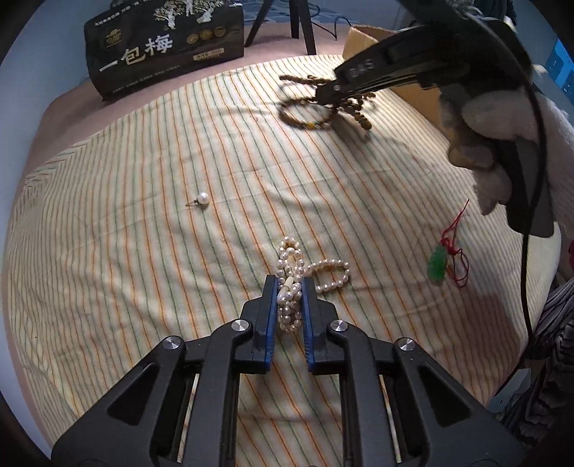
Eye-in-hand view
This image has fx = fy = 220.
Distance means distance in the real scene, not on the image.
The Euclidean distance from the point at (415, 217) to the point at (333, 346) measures 13.2 centimetres.
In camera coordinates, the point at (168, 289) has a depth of 12.1 centimetres.
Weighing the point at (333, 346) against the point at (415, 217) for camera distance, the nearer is the point at (333, 346).
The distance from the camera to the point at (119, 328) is 10.5 centimetres.
